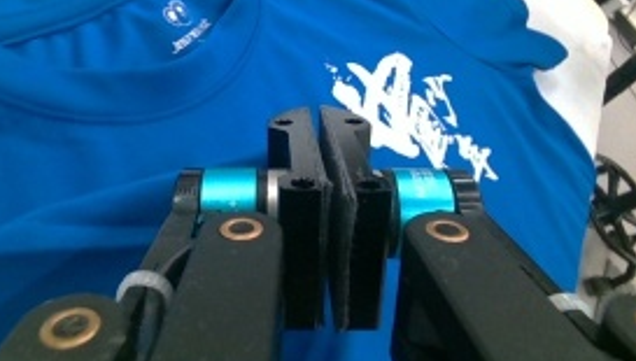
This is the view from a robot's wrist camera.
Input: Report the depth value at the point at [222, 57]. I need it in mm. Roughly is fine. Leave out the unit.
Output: 182
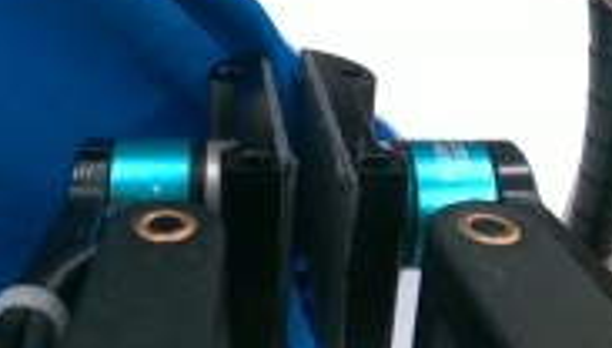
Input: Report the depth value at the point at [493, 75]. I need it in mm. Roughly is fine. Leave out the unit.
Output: 329
